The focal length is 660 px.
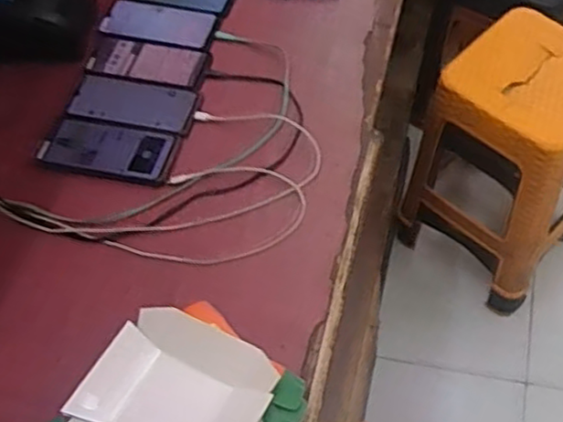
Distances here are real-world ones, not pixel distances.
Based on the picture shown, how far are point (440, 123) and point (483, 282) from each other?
50.5 cm

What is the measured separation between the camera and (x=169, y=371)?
670 mm

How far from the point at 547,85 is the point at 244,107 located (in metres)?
0.626

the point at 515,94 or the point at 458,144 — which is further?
the point at 458,144

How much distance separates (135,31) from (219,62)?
0.144 meters

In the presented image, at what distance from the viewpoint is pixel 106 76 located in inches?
39.56

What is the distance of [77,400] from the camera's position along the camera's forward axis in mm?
679

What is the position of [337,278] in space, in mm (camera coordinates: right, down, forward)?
(67, 79, 770)

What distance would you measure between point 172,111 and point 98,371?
395 millimetres

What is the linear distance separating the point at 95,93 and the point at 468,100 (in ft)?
2.112

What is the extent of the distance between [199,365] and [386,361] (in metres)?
0.982

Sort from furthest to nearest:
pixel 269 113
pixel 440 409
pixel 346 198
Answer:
pixel 440 409
pixel 269 113
pixel 346 198

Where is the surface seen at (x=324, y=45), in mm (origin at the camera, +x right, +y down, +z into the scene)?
(67, -243, 995)

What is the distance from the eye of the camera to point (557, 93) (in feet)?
3.931

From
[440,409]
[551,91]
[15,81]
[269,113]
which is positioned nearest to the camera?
[269,113]

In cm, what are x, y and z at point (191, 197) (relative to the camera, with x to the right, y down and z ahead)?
(-11.2, -1.6, 87.4)

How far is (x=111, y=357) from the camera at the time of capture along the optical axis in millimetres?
699

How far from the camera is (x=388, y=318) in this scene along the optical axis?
5.281 feet

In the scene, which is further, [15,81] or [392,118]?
[392,118]

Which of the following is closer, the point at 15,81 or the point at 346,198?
the point at 346,198

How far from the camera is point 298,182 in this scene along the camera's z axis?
0.865 metres

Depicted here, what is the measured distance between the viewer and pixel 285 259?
0.811 meters

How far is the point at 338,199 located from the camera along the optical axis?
828mm
